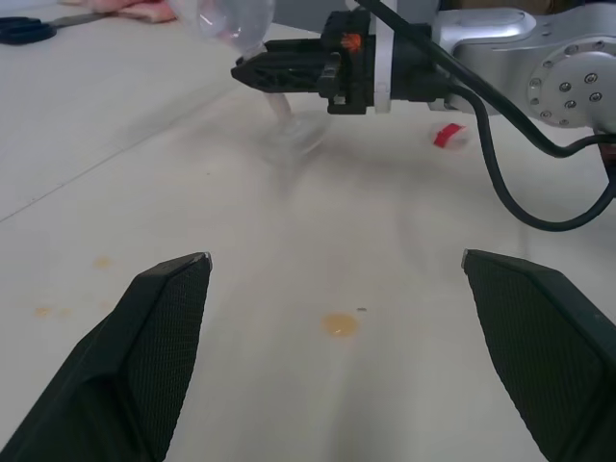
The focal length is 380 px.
sensor-to-point at (320, 62) distance: 9.4 inches
Distance (the point at (326, 41), the point at (413, 285)): 6.3 inches
lens-to-point at (413, 285) distance: 8.9 inches
the point at (320, 62) ↔ the point at (534, 272) distance: 8.1 inches
range to the point at (534, 272): 3.0 inches
depth to the point at (326, 41): 9.2 inches
